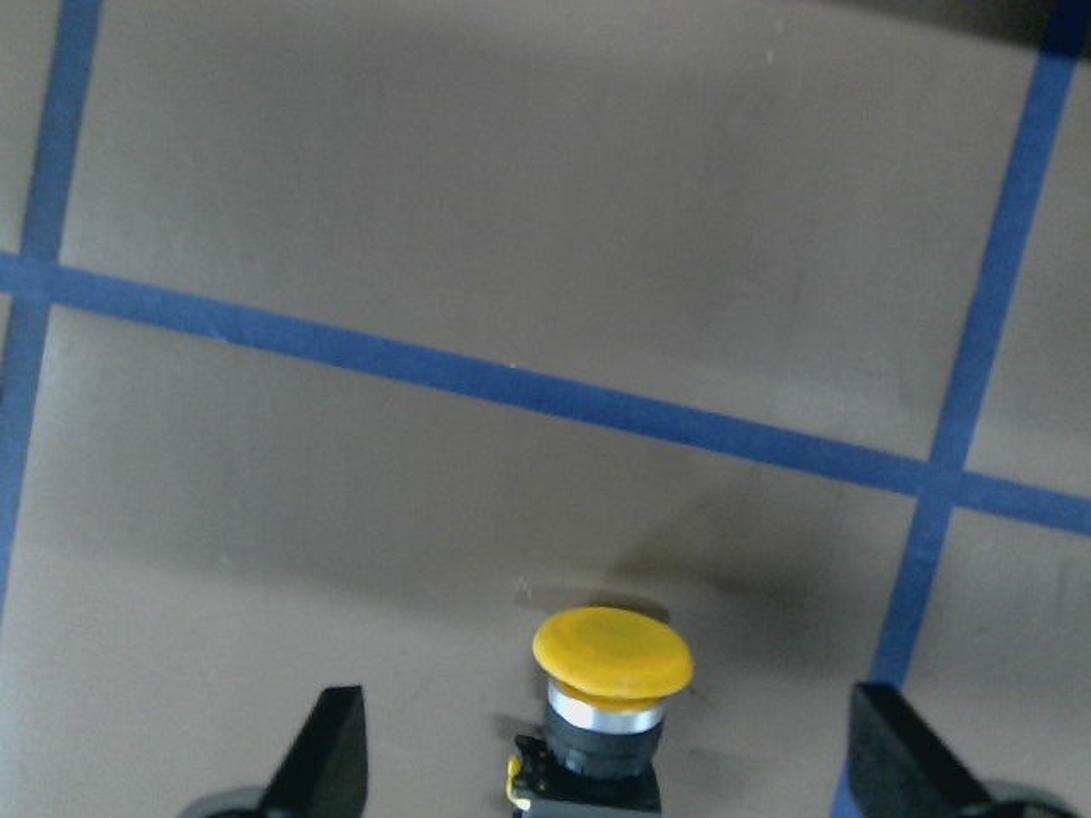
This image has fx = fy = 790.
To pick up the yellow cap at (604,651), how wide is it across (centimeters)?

3.7

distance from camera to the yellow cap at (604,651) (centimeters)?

18.2

